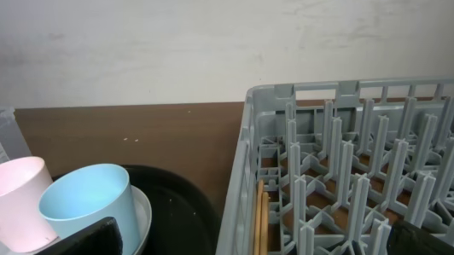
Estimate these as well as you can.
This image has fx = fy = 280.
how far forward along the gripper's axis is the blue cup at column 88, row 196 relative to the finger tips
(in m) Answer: In the gripper's forward direction, the gap from the tips to the blue cup at column 88, row 196 measures 0.160 metres.
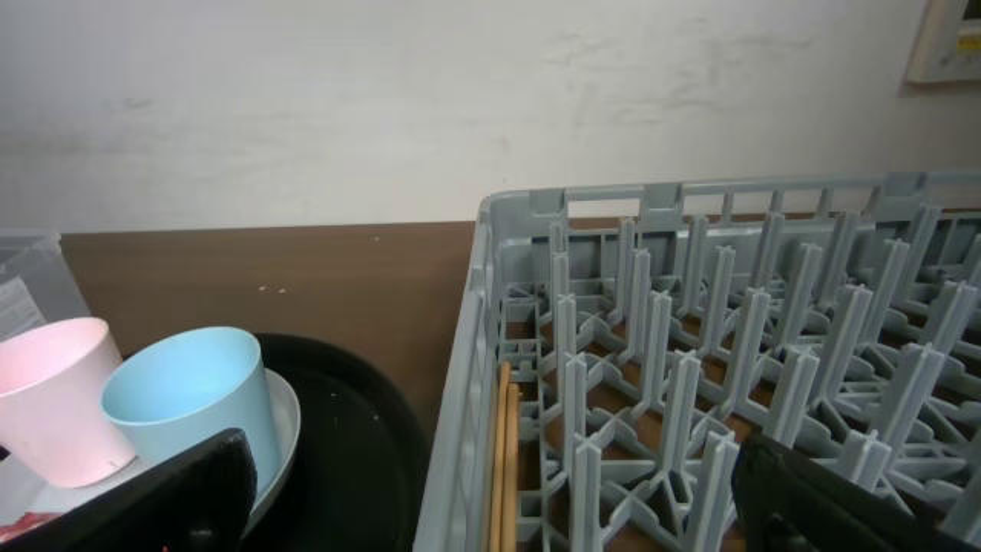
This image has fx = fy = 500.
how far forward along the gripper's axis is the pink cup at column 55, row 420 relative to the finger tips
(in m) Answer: In the gripper's forward direction, the gap from the tips to the pink cup at column 55, row 420 measures 0.135 metres.
